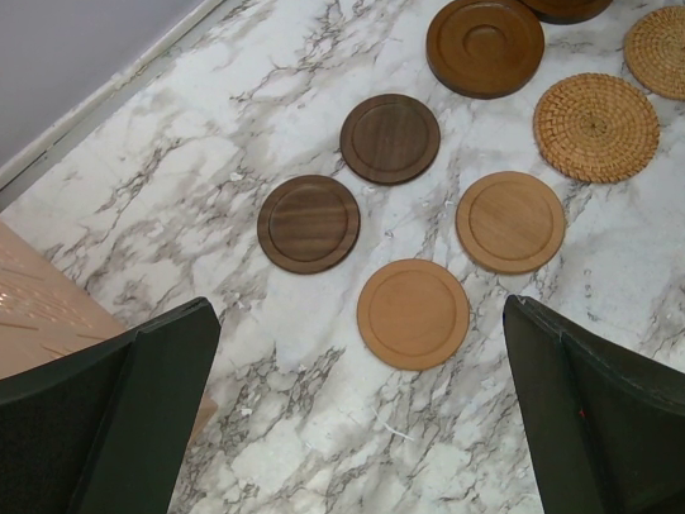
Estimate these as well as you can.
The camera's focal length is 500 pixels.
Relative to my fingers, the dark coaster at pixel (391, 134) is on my right.
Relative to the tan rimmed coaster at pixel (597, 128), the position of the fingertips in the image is lower.
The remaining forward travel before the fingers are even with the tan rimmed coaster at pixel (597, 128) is 273 millimetres.
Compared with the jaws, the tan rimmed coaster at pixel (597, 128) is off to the right.
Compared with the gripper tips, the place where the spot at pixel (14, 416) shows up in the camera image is lower.
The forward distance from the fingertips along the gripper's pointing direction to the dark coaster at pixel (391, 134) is 281 millimetres.
